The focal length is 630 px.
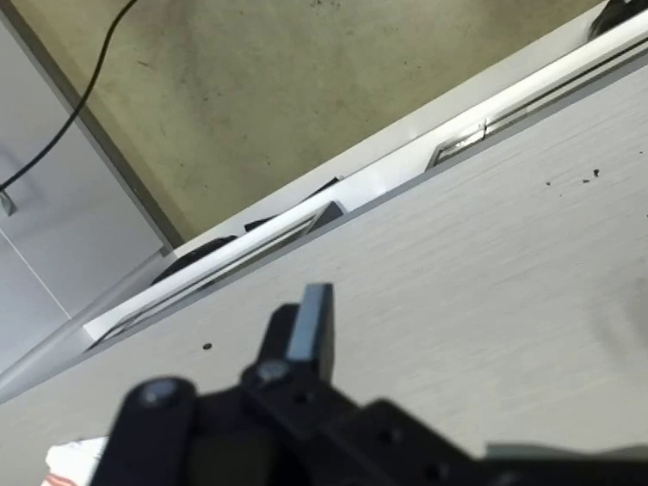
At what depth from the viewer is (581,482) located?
0.09 metres

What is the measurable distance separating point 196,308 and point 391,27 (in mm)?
1040

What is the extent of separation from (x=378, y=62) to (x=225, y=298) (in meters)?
1.03

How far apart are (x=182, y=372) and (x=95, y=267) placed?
984 mm

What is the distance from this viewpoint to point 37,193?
159.8 cm

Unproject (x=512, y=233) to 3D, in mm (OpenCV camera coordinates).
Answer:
(176, -9, 575)

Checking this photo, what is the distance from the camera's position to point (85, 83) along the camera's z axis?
73.55 inches

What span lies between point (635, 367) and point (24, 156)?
57.77 inches

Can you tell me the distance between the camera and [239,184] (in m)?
1.84

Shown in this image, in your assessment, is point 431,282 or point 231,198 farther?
point 231,198

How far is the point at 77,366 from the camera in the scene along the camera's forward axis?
822 millimetres

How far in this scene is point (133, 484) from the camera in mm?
90

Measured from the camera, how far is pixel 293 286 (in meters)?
0.67

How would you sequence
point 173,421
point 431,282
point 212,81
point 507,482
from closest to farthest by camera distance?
point 507,482 → point 173,421 → point 431,282 → point 212,81

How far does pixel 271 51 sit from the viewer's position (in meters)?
1.65

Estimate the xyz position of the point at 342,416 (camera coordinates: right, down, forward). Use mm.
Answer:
(3, 27, 99)

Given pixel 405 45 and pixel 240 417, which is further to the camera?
pixel 405 45

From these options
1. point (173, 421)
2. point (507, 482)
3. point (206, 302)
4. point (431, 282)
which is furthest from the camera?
point (206, 302)

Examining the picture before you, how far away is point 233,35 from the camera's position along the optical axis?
1.66 metres

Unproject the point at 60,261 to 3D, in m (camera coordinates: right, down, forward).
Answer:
(-0.621, 0.043, 1.577)

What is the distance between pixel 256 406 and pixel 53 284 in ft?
5.05

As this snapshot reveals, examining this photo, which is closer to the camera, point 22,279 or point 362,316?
point 362,316

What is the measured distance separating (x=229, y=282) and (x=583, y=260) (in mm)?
370
